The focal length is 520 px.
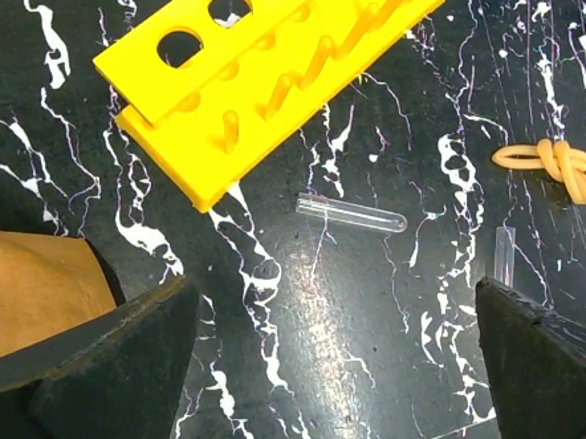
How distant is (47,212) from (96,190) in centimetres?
3.0

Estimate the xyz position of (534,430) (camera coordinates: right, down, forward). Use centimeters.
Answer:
(4.8, 4.2, 9.9)

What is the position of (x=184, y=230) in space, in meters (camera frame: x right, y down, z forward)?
(-0.066, 0.007, 0.330)

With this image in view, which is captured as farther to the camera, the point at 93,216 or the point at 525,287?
the point at 525,287

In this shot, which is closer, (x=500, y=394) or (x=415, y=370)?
(x=500, y=394)

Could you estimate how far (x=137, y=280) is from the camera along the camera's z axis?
0.32 m

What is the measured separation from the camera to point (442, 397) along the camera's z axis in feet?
1.13

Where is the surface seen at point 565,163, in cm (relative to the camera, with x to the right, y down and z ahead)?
(19.5, -4.0, 35.3)

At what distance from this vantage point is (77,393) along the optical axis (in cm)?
8.5

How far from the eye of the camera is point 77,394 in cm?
8.5

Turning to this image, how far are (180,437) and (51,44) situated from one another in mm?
251

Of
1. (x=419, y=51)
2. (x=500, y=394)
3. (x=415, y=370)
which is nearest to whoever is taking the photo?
(x=500, y=394)

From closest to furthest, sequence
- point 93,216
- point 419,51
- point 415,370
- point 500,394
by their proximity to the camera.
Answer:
point 500,394, point 93,216, point 415,370, point 419,51

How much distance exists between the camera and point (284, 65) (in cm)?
33.7

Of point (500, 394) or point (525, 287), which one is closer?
point (500, 394)

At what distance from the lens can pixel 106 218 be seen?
32.3 cm

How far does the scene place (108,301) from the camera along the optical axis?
0.30 m

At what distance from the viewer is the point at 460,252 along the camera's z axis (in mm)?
358

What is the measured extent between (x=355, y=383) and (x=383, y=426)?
1.36 inches

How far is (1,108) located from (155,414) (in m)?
0.27

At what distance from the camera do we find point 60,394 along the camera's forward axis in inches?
3.13

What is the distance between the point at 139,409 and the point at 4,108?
0.897ft

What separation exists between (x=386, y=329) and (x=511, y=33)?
24.5 cm
